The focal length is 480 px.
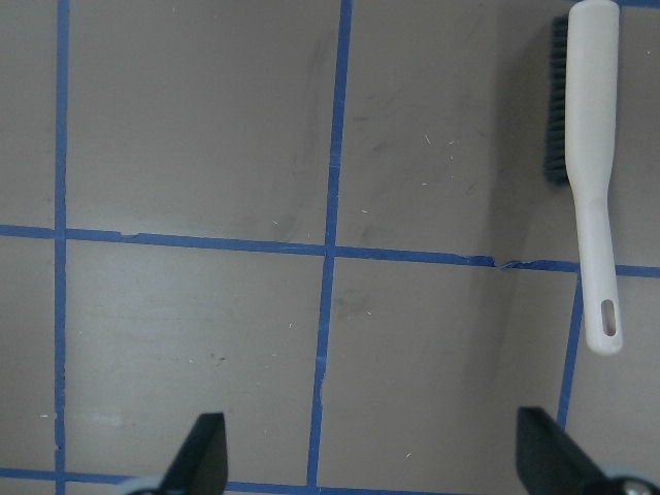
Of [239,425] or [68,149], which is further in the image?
[239,425]

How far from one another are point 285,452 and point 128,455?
15.2 cm

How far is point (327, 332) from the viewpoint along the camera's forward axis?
44.9cm

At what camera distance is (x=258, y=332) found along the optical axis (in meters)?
0.45

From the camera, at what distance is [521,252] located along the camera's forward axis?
443 millimetres

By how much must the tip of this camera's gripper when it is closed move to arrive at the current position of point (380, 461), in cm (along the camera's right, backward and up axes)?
(3.5, -30.7, -15.0)

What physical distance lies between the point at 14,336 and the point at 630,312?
0.58 metres

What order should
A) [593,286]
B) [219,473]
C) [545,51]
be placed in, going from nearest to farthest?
1. [219,473]
2. [593,286]
3. [545,51]

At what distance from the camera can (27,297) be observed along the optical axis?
1.445 feet

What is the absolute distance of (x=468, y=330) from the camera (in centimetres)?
45.1

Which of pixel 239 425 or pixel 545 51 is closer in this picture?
pixel 545 51

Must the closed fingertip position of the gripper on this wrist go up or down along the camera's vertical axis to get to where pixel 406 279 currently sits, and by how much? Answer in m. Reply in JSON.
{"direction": "up", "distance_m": 0.029}

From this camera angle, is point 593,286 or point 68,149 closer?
point 593,286

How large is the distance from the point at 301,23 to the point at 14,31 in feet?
0.81

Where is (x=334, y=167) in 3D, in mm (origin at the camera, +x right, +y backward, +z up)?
(3, -430, 73)

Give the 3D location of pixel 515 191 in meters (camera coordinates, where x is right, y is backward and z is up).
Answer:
(0.167, -0.435, 0.053)

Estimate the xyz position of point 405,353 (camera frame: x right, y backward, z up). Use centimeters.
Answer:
(7.0, -45.3, -9.8)

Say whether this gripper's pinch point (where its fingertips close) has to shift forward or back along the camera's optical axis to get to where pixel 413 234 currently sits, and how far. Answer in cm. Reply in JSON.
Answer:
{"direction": "forward", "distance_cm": 27.8}

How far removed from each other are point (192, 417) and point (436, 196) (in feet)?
1.02

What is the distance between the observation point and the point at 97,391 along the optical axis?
1.488 feet

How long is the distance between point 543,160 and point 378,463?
326 mm

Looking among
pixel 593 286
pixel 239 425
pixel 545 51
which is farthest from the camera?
pixel 239 425

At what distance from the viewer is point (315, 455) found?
0.47 meters

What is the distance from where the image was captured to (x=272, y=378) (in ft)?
1.49

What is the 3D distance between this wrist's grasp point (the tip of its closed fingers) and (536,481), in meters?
0.05

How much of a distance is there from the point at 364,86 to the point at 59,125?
271 millimetres

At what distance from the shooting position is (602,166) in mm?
380
